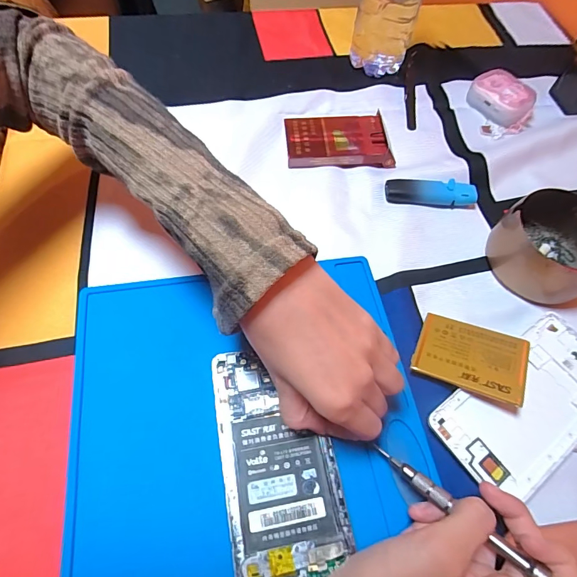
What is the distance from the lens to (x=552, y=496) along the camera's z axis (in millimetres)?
252

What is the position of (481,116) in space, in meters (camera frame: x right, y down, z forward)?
(0.215, -0.192, 0.441)

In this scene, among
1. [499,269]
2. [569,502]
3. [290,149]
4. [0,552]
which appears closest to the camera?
[0,552]

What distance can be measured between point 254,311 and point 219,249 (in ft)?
0.119

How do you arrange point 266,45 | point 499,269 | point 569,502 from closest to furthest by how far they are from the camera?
point 569,502 < point 499,269 < point 266,45

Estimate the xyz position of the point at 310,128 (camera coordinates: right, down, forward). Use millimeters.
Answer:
(22, -158, 393)

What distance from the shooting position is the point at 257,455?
0.830 feet

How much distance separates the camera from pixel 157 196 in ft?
0.702

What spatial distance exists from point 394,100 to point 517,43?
0.250 meters

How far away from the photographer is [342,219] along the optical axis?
14.08 inches

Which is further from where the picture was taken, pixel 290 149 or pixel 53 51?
pixel 290 149

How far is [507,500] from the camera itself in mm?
224

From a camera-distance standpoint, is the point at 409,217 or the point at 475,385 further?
the point at 409,217

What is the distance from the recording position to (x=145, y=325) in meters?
0.295

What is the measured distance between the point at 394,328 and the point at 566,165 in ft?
0.897

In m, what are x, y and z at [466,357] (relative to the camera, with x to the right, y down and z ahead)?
(0.128, 0.049, 0.284)

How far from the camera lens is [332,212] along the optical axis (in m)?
0.361

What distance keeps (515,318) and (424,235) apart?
100 millimetres

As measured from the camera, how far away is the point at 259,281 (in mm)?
193

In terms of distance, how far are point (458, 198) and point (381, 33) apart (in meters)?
0.217

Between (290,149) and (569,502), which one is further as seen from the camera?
(290,149)

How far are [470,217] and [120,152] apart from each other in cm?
30.5

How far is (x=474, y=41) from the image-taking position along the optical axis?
520mm
